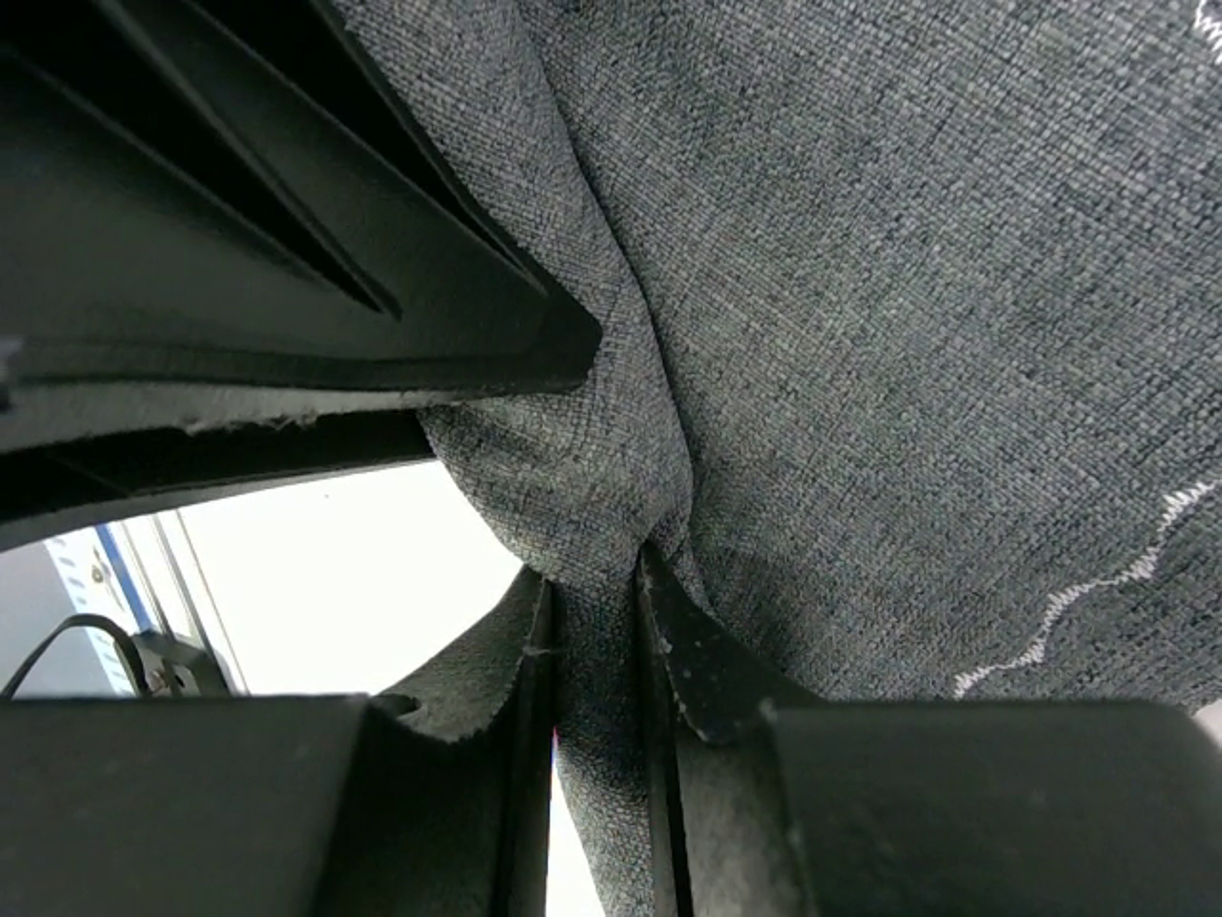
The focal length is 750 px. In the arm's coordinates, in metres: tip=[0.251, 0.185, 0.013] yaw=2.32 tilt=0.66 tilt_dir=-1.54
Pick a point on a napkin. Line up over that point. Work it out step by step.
Napkin: at (898, 344)
Going straight down, the gripper lands at: (624, 539)
Offset right in the picture ≈ 0.048 m
Offset up in the picture ≈ 0.051 m
Picture right, in the arm's axes = (cos(yaw), sin(yaw)) = (cos(2.32), sin(2.32)) = (-0.681, 0.732)
Picture up, in the arm's axes = (-sin(yaw), cos(yaw)) = (-0.732, -0.681)
Move = offset right × picture right + offset up × picture up = 0.048 × (-0.681, 0.732) + 0.051 × (-0.732, -0.681) = (-0.070, 0.000) m
New position = tip + move = (0.251, 0.185) + (-0.070, 0.000) = (0.181, 0.185) m
Distance to move = √((-0.070)² + 0.000²) = 0.070 m
Already lined up (within 0.02 m)? 0.070 ≥ 0.02, so no
